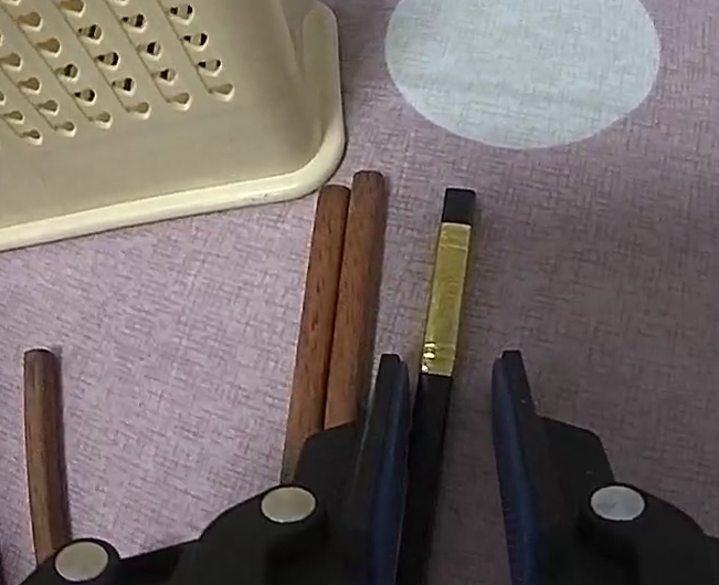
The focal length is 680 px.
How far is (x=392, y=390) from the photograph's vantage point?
10.9 cm

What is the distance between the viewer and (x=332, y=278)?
14.1 cm

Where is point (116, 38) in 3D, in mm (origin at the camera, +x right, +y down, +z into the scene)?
(-43, -42, 105)

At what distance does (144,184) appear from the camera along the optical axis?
0.148 metres

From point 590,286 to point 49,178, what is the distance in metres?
0.121

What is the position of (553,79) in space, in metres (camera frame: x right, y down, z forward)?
(0.046, -0.051, 0.153)

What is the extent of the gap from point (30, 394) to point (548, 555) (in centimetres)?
11.9

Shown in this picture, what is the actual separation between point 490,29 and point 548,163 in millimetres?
43

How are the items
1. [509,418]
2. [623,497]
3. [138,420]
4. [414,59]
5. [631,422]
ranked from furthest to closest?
[414,59] > [138,420] > [631,422] > [509,418] > [623,497]

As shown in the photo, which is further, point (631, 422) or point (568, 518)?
point (631, 422)

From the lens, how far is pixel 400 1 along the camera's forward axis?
0.171 m

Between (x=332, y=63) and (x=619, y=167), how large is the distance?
7.3cm

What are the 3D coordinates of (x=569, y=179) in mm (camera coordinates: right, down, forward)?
(46, -24, 142)

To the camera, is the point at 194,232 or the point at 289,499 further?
the point at 194,232

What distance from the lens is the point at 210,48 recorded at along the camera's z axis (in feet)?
0.363

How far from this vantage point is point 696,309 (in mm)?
126

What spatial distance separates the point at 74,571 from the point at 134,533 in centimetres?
6.4

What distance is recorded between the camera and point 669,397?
121 millimetres

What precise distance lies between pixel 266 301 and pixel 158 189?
37 mm

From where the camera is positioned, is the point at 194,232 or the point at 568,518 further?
the point at 194,232

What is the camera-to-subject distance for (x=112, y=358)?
0.148 meters

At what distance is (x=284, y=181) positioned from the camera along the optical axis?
15.1 centimetres

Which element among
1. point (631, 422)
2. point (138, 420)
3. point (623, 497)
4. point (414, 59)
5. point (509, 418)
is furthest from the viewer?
point (414, 59)
